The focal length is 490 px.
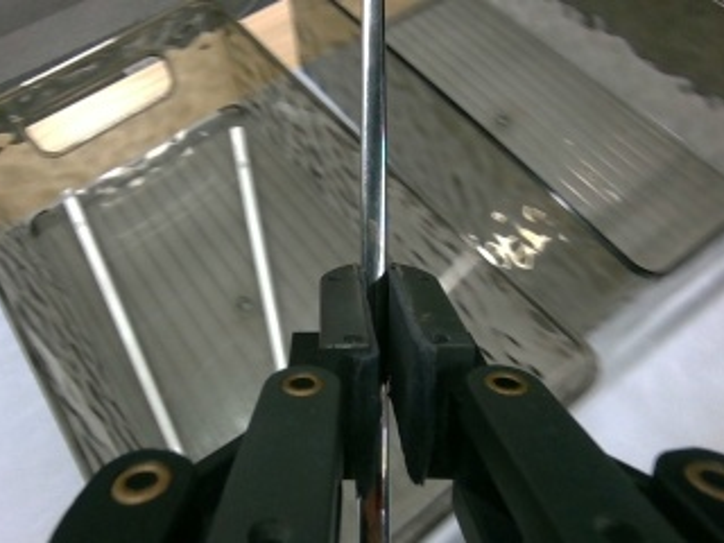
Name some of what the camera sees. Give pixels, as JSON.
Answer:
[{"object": "rod", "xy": [374, 136]}]

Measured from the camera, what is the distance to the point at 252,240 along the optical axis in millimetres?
271

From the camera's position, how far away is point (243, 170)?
11.55 inches

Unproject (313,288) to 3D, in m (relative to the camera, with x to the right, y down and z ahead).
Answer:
(-0.026, 0.009, 0.258)

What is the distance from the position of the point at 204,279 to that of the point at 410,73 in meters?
0.147

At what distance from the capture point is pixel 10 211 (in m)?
0.262

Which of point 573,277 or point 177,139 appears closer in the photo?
point 573,277

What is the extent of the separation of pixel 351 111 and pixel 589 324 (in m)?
0.183

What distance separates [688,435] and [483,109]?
8.29 inches

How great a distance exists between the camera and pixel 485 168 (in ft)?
0.733

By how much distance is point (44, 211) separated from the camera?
28.0 centimetres

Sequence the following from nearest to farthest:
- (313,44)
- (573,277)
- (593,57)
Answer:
(573,277) → (313,44) → (593,57)

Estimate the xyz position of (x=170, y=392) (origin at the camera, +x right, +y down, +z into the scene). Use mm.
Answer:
(-92, 58, 231)

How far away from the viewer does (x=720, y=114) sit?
0.277 m

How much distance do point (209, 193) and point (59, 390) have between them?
15.0cm

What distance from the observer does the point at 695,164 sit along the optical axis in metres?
0.298

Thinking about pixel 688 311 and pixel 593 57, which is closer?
pixel 688 311

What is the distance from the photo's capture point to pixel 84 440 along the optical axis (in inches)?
6.18
